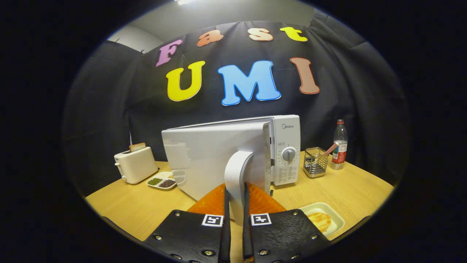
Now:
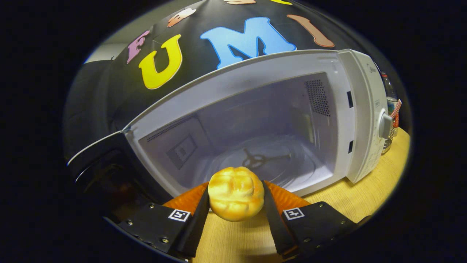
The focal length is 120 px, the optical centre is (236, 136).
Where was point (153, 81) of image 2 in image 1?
[175, 94]
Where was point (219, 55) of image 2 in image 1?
[226, 91]
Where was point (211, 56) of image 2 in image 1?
[220, 90]
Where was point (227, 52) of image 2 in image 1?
[231, 90]
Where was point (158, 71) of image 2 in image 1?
[181, 88]
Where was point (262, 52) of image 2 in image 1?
[255, 97]
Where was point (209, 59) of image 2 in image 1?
[218, 93]
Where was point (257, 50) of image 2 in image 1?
[251, 94]
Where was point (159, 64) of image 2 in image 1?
[183, 83]
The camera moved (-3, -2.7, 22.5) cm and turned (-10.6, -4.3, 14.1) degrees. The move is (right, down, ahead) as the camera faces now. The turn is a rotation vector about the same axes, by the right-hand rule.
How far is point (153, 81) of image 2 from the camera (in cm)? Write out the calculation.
In image 1: (175, 94)
Lens distortion: too large to triangulate
Estimated depth ~ 41.1 cm
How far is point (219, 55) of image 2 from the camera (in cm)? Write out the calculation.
In image 1: (226, 91)
Lens distortion: too large to triangulate
Estimated depth ~ 35.2 cm
